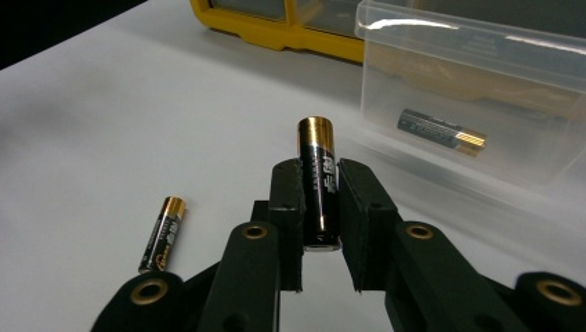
the surface at x=36, y=303 distance from viewpoint (mm) = 172
the surface at x=145, y=130 depth value (mm) = 261
the surface at x=230, y=90 → the surface at x=245, y=165 length (mm) = 98
Euclidean distance the surface at x=145, y=130 to the surface at x=108, y=238 (mm) = 103
the surface at x=214, y=75–the surface at x=36, y=303 distance (mm) = 227
